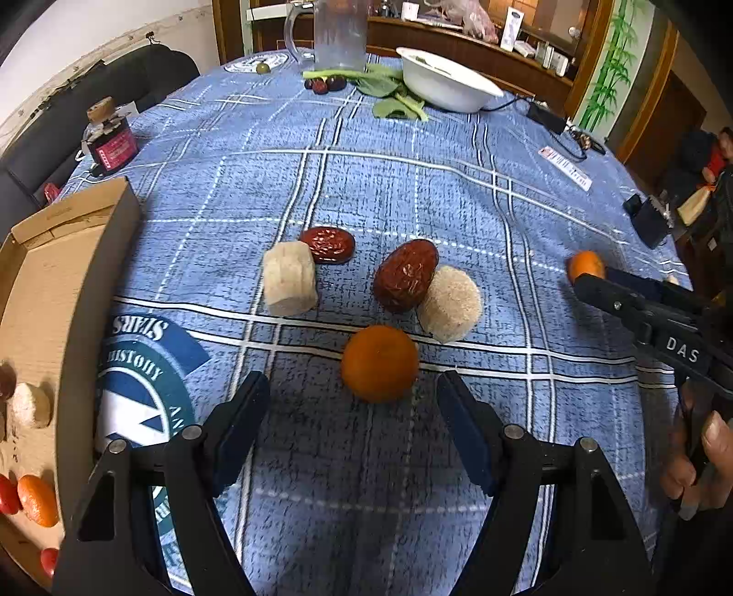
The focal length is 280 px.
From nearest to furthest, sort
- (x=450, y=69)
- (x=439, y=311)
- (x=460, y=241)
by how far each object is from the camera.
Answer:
(x=439, y=311) < (x=460, y=241) < (x=450, y=69)

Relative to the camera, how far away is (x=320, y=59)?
305 mm

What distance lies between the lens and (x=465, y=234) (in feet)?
0.592

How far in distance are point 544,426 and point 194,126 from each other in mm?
421

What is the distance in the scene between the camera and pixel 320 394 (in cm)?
12.4

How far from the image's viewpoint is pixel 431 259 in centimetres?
13.9

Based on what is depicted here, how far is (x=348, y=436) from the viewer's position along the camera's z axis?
115mm

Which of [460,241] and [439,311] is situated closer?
[439,311]

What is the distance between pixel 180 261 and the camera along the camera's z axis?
15.6cm

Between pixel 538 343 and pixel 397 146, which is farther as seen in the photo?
pixel 397 146

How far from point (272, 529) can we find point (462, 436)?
0.299ft

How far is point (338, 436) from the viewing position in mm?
115

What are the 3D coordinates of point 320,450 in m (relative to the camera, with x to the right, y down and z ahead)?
(-0.015, 0.066, 0.112)

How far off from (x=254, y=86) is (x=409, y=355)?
16.59 inches

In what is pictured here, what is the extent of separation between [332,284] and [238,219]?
0.083m

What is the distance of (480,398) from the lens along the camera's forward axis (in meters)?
0.126

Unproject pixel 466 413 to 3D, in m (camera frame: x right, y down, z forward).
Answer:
(0.037, 0.037, 0.082)

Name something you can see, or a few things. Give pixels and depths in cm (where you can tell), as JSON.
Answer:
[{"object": "orange tangerine", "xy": [379, 363], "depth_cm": 11.1}, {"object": "cardboard tray", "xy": [69, 257]}]
